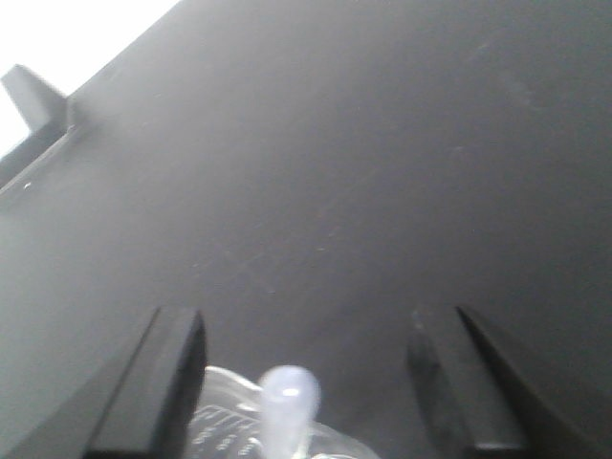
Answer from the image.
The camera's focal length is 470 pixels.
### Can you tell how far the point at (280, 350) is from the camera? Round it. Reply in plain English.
About 24 cm from the camera.

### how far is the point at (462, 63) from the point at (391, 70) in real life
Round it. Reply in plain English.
I'd say 5 cm.

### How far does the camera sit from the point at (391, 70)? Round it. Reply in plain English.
Estimated at 32 cm.

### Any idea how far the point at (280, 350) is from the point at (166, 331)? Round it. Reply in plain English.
Roughly 15 cm in a straight line.

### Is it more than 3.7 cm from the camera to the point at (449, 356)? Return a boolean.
true

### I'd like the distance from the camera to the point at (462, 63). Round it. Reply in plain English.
I'd say 28 cm.

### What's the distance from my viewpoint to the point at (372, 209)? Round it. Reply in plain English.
Roughly 26 cm from the viewpoint.

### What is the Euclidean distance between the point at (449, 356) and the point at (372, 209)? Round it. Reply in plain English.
About 17 cm.

